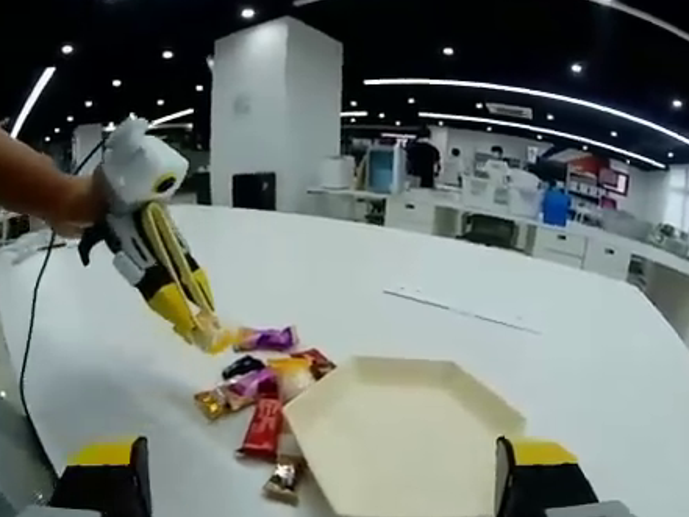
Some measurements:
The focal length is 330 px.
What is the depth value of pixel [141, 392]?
I'd say 0.29 m.
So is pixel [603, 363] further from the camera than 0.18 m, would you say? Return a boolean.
true
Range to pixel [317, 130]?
Somewhere near 3.26 m.
